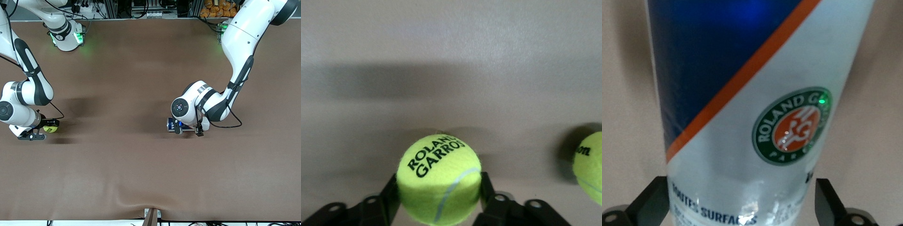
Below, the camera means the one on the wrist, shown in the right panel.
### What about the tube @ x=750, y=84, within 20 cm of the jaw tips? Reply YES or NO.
YES

